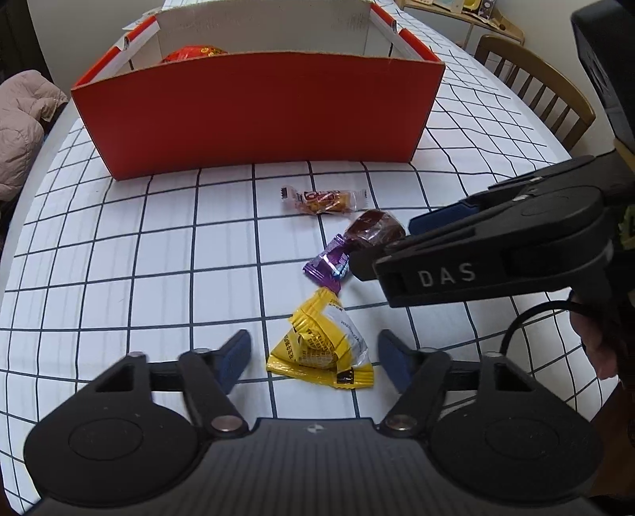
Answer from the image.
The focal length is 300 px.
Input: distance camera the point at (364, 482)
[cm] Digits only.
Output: 4.2
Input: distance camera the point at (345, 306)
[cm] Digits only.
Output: 19.1
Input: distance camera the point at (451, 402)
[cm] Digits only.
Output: 15.9
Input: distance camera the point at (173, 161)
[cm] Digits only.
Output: 22.5
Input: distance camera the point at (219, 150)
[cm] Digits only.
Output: 22.3
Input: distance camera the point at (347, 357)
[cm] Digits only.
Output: 14.9
